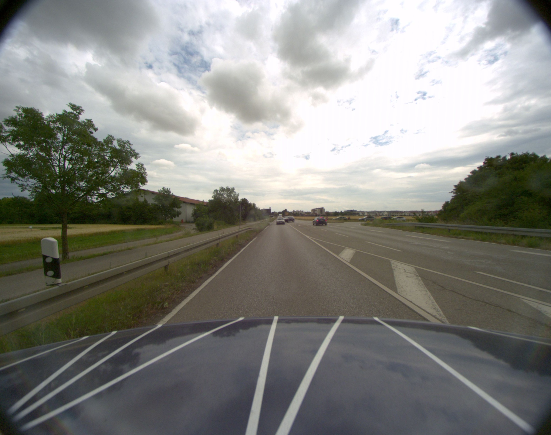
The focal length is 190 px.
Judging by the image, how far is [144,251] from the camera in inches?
432

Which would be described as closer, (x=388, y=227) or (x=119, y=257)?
(x=119, y=257)

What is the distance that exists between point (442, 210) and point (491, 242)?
21711mm

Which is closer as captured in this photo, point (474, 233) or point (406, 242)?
point (406, 242)

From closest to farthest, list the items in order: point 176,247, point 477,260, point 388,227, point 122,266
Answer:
point 477,260 → point 122,266 → point 176,247 → point 388,227

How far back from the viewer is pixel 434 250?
8582 millimetres

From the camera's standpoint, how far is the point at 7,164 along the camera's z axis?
308 inches

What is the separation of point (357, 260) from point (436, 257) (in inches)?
119

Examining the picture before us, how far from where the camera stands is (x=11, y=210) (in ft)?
149

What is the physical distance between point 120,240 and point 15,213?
175 ft

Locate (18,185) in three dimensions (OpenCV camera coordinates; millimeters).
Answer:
(-9006, -1207, 6757)

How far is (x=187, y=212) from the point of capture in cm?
5819

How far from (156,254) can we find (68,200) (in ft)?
12.9

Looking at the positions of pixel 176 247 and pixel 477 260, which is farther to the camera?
pixel 176 247

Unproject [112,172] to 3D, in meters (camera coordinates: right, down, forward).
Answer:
(-7.80, -2.25, 9.18)

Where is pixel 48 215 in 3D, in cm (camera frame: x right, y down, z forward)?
(-5500, -89, 4670)

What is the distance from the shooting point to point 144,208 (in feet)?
147

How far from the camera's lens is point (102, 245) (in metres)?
16.6

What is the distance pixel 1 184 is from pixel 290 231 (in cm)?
1804

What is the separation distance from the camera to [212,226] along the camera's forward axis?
85.9 feet

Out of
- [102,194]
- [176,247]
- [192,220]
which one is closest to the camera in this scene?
[102,194]

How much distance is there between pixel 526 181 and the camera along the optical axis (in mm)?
14107

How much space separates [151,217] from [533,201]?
2144 inches
